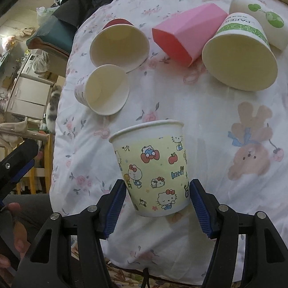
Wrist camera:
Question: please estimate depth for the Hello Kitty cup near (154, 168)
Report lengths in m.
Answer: 0.094 meters

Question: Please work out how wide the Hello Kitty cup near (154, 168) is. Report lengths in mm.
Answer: 53 millimeters

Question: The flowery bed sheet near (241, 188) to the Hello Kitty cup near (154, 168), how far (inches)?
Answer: 3.2 inches

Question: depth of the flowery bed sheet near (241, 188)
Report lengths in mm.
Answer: 102 millimeters

